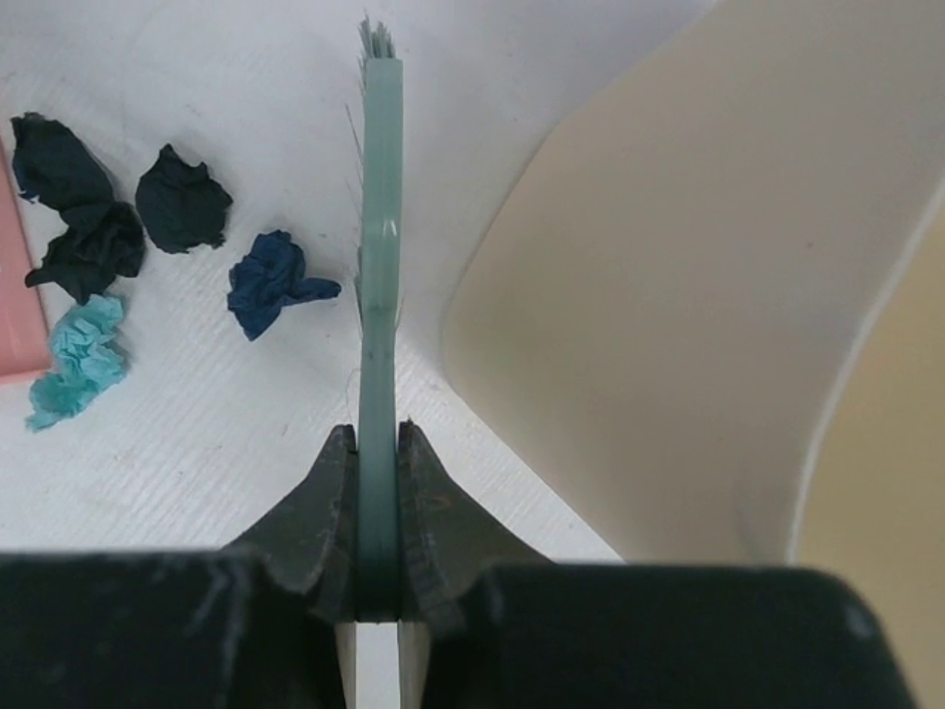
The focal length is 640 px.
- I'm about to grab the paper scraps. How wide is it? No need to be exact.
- around 4 centimeters
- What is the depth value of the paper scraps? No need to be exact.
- around 29 centimeters
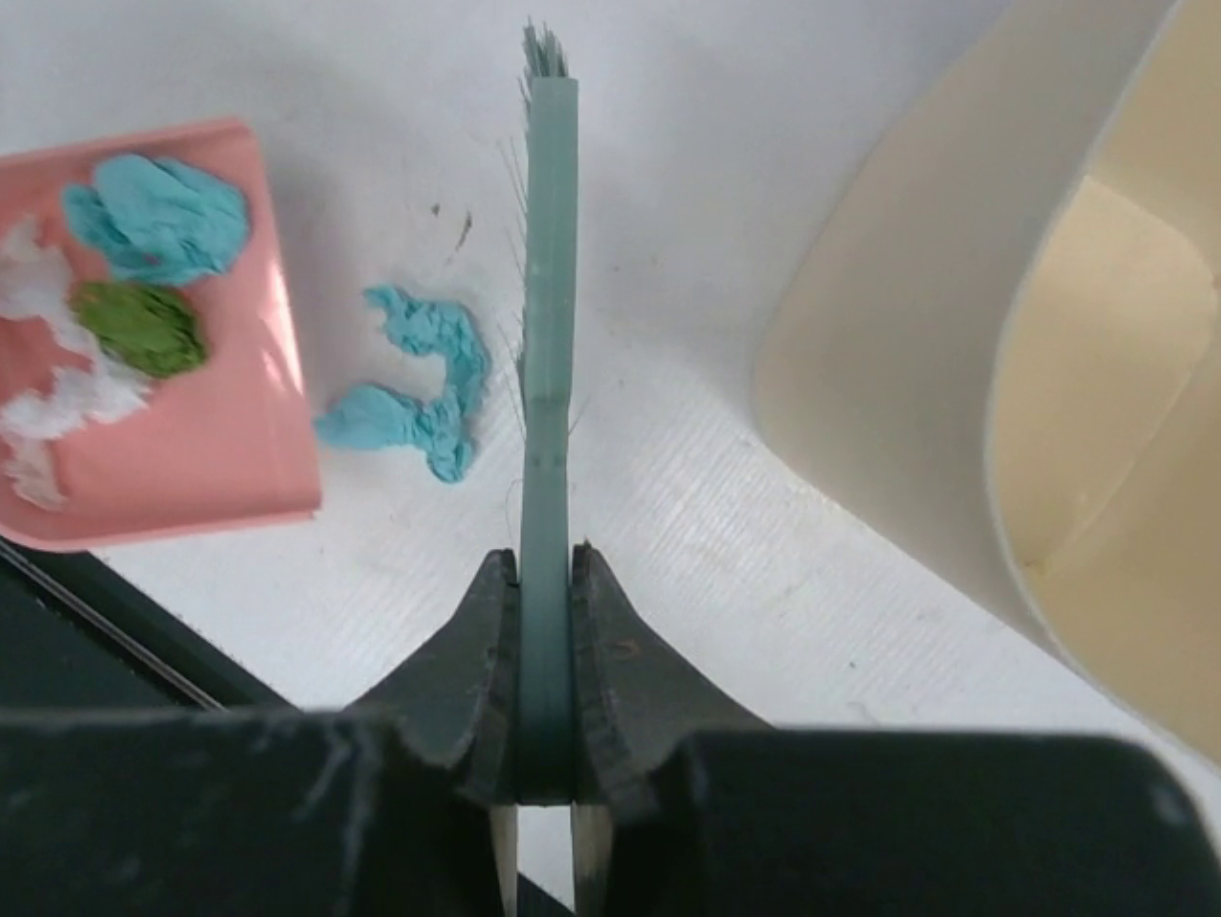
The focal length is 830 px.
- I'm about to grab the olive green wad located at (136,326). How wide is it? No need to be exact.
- around 3 centimeters
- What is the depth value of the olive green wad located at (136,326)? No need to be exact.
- around 30 centimeters
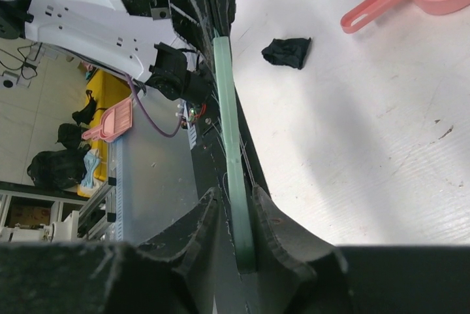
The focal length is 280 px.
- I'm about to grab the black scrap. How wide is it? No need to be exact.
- around 5 centimeters
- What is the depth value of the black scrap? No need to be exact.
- around 47 centimeters
